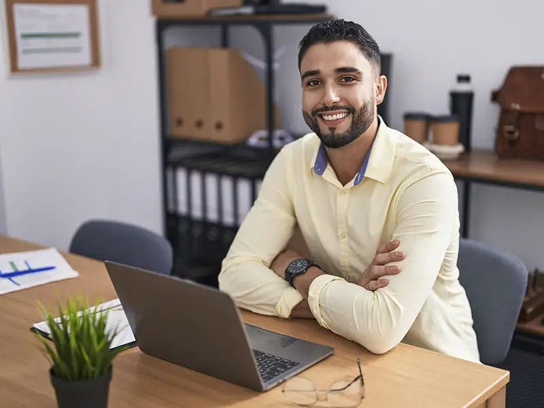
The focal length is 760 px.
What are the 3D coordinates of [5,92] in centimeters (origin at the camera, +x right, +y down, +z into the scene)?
(-118, -50, 336)

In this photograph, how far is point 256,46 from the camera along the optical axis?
12.5 ft

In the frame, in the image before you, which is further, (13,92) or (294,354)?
(13,92)

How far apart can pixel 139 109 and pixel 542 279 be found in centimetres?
213

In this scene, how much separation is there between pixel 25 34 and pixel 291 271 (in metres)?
2.19

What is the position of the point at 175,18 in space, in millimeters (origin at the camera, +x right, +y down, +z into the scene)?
(-455, -879, 3584)

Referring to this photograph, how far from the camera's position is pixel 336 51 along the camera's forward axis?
70.1 inches

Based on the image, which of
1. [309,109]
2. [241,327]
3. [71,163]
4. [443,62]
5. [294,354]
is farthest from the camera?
[71,163]

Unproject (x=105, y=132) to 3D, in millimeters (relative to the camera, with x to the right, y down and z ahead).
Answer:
(-836, -357, 3812)

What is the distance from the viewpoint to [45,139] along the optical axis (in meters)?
3.54

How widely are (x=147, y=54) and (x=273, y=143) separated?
0.89 metres

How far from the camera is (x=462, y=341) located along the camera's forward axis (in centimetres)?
179

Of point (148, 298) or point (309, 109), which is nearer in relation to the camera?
point (148, 298)

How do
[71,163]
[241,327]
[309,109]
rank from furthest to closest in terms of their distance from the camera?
[71,163] → [309,109] → [241,327]

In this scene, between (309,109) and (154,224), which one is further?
(154,224)

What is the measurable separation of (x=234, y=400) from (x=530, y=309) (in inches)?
65.6

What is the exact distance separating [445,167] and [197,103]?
2015 millimetres

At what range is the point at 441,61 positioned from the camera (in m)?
3.12

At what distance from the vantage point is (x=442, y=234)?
5.42ft

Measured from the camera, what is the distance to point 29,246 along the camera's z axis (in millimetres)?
2400

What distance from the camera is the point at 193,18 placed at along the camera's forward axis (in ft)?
11.5

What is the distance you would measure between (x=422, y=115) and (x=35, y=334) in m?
1.82

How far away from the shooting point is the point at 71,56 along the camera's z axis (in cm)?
359
